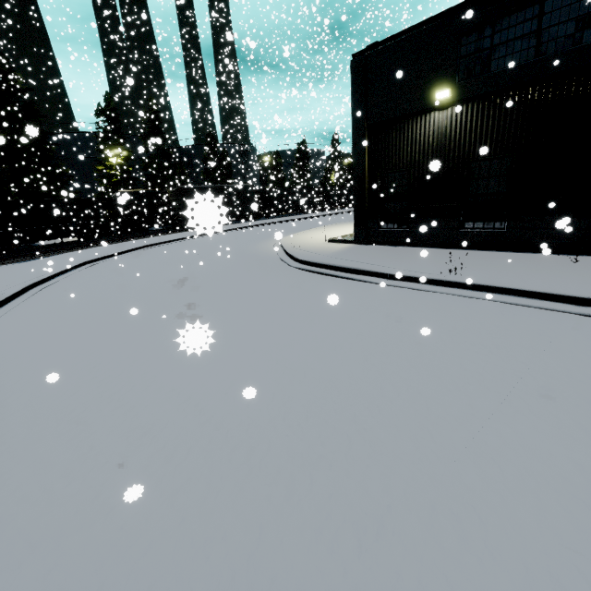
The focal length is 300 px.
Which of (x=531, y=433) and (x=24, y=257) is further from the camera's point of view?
(x=24, y=257)

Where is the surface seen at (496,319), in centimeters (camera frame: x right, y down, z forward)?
(404, 49, 595)

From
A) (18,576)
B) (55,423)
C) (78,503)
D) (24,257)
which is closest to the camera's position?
(18,576)

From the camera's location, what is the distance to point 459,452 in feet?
9.98

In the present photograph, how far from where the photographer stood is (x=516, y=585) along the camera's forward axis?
6.58 feet

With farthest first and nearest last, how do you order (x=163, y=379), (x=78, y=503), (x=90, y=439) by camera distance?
(x=163, y=379), (x=90, y=439), (x=78, y=503)

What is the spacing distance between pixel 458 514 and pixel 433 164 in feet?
11.0

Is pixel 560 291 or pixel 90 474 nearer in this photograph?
pixel 90 474

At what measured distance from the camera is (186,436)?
358 centimetres

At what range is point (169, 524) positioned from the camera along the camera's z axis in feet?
8.50

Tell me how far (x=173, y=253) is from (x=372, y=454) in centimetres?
1883

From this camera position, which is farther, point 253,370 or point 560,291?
point 560,291

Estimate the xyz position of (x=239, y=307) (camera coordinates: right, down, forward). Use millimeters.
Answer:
(-1501, 310, 7941)

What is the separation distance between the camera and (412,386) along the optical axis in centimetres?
413

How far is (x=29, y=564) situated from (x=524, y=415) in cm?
501

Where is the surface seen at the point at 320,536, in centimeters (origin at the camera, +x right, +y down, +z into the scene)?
(21, 195, 240)

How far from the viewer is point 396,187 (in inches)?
505

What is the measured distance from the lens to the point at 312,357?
201 inches

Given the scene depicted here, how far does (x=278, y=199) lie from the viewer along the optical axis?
44938 millimetres

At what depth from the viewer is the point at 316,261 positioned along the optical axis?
11.4m

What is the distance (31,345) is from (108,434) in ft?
15.1

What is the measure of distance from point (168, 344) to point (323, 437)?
3.99 metres

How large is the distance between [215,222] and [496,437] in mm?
3651
